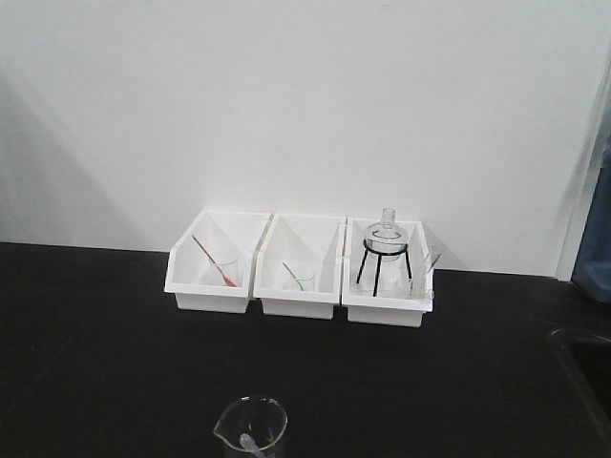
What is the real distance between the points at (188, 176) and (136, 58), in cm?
25.2
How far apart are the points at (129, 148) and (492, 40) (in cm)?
74.7
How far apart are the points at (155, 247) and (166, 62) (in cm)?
41.4
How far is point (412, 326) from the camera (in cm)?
83.5
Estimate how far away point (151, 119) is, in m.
0.97
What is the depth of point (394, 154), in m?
0.93
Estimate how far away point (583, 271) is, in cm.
93.2
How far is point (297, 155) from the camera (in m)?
0.96
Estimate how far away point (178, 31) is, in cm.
89.4
